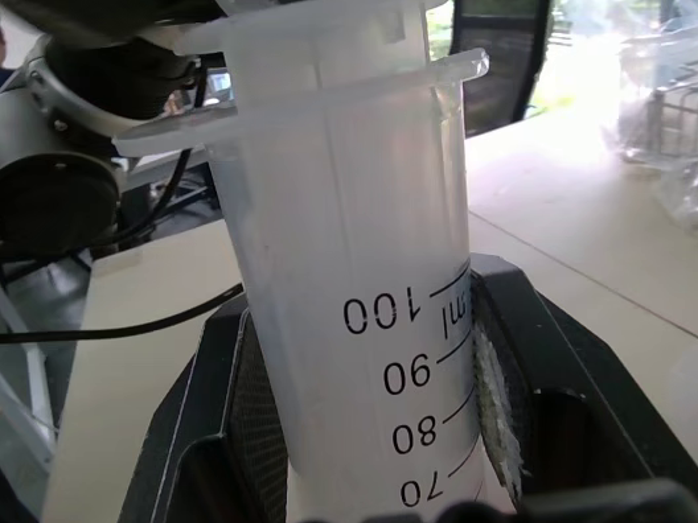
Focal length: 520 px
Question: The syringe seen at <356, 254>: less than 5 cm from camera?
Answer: Nope

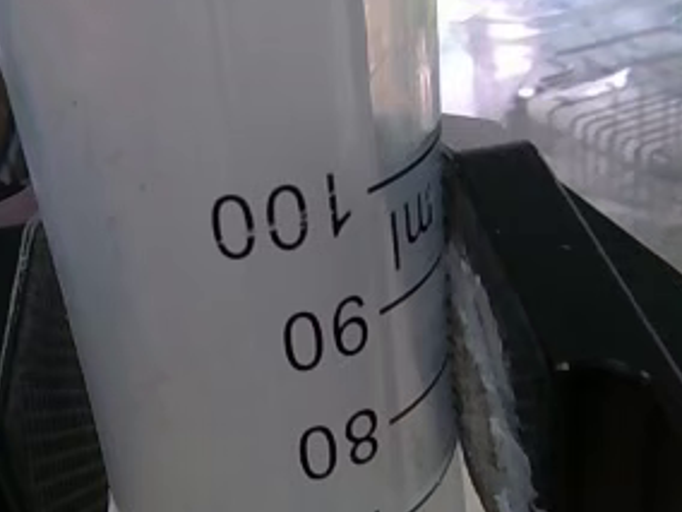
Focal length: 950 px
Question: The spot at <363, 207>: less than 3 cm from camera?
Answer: Nope

